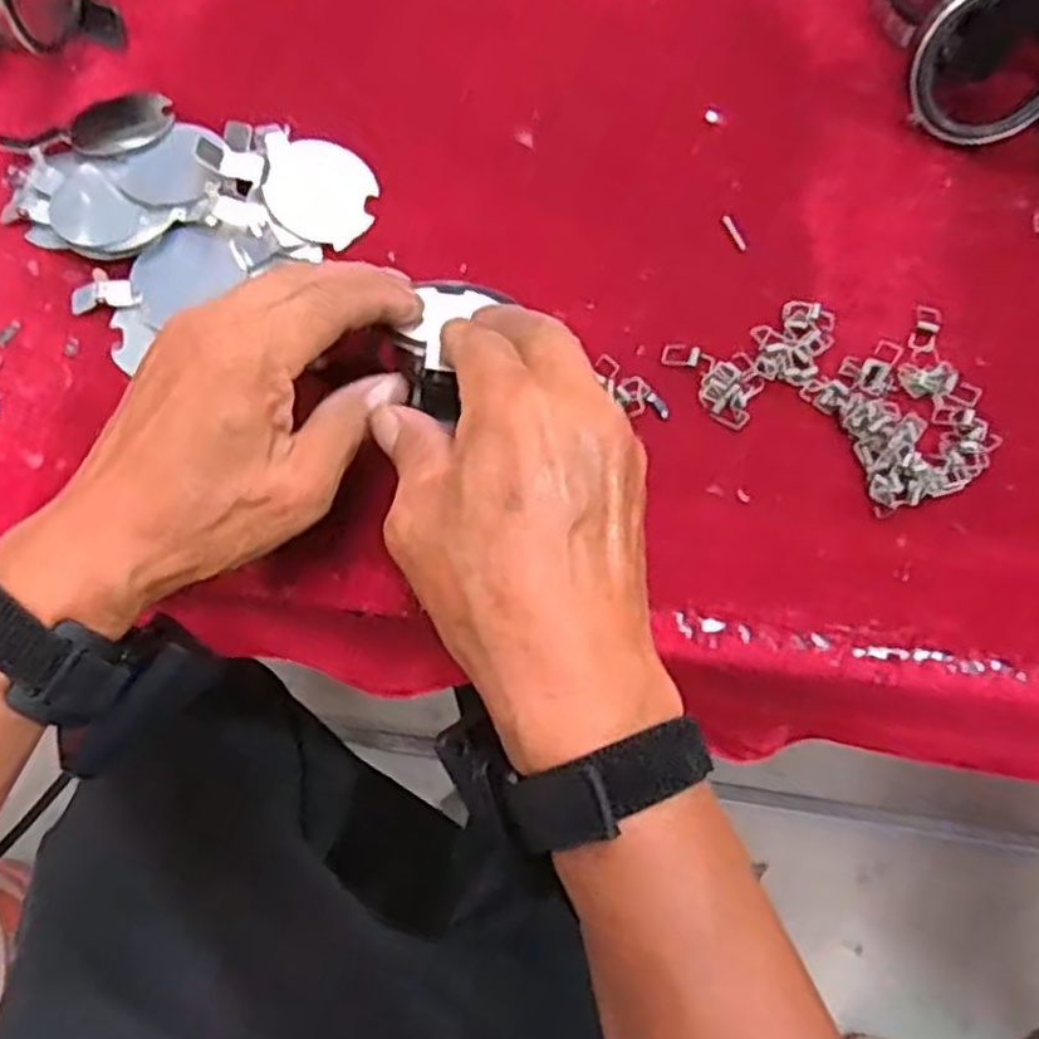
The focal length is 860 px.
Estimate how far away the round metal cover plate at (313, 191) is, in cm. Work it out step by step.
Edge pixels: (319, 138), (319, 246)
Physical span ≈ 5.3 cm
Span in pixels = 246 - 138 = 108 px
Depth = focal length · physical span / span in pixels = 860 · 5.3 / 108 = 42.2 cm
